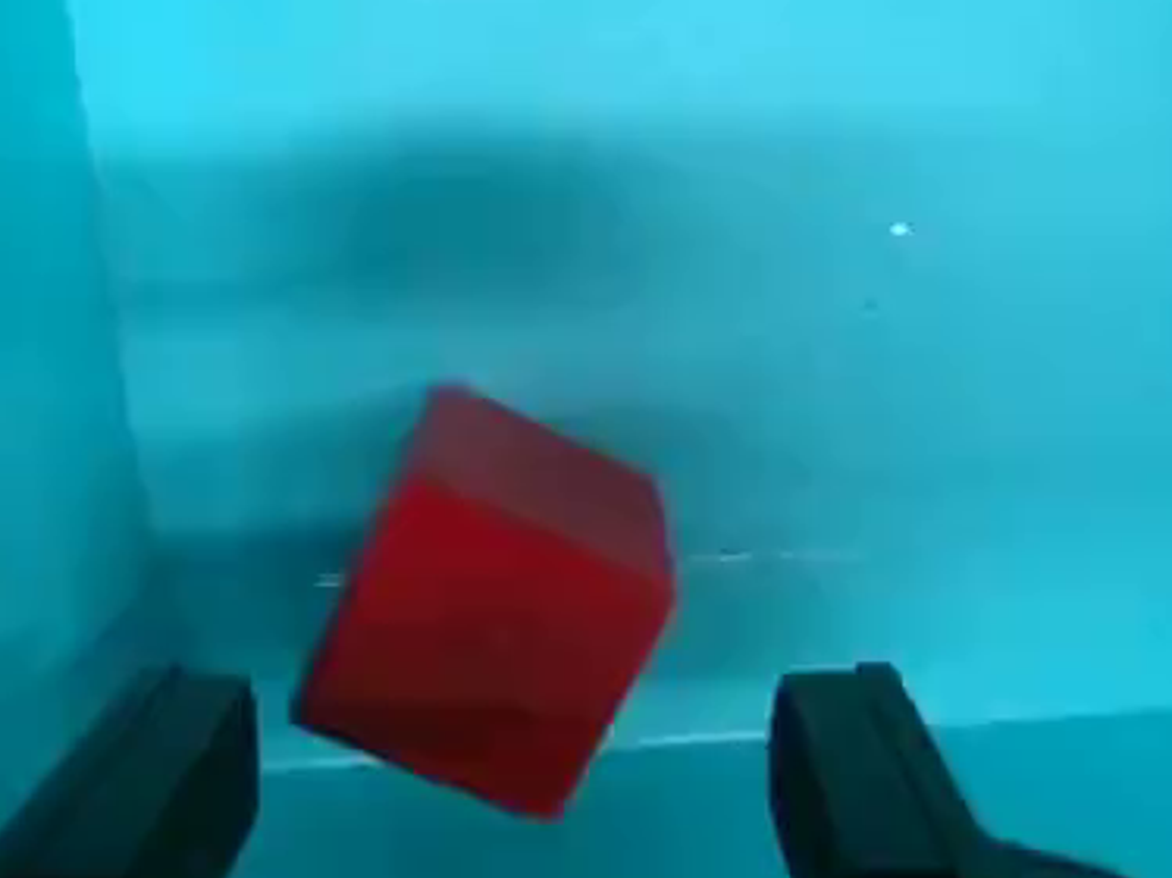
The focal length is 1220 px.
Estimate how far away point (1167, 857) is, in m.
0.234
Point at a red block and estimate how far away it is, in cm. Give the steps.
Location: (490, 597)
Opposite edges: (361, 547), (637, 675)
Span in pixels = √((637 − 361)² + (675 − 547)²) = 304 px
Actual span ≈ 4.7 cm
Depth = focal length × actual span ÷ span in pixels = 1220 × 4.7 ÷ 304 = 18.9 cm
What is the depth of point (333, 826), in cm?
24.5
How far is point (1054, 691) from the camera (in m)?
0.266
